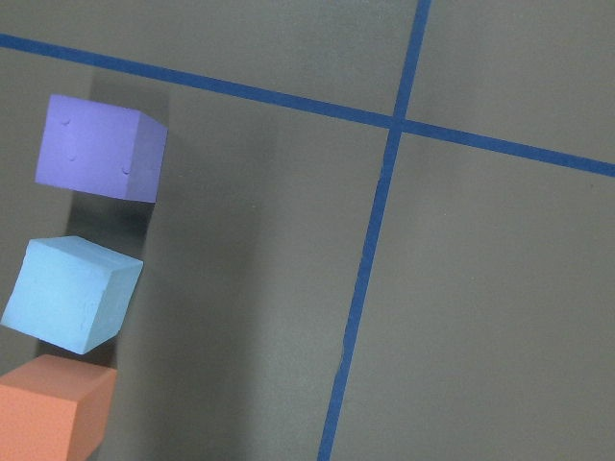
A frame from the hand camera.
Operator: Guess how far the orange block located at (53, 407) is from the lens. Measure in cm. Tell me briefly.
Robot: 28.3 cm, roughly.
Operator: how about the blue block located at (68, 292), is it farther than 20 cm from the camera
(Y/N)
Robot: Y
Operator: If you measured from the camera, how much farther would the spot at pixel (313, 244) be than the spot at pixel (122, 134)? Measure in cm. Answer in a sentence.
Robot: It's 6.4 cm deeper.
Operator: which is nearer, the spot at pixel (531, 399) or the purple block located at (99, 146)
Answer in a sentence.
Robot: The purple block located at (99, 146) is the nearer one.
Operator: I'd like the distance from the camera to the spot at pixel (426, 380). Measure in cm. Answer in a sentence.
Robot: I'd estimate 36.0 cm.
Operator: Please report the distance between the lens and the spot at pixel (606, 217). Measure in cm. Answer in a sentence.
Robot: Its depth is about 35.7 cm.
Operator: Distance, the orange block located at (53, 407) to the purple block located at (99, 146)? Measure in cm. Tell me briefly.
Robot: Straight line: 17.1 cm.
